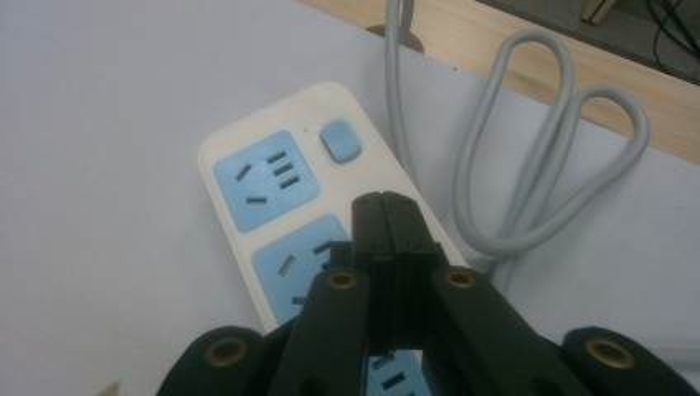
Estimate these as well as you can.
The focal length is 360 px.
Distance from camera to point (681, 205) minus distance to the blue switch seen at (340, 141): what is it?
roughly 0.039 m
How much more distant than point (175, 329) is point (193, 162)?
roughly 0.033 m
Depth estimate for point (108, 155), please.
roughly 0.175 m
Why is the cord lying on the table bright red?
The cord isn't red; it is grey.
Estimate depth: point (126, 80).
roughly 0.196 m
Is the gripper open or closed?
It looks closed.
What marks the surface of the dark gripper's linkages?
They have round, brass-coloured rings on them.
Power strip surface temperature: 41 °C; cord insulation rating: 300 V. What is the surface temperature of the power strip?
41 °C
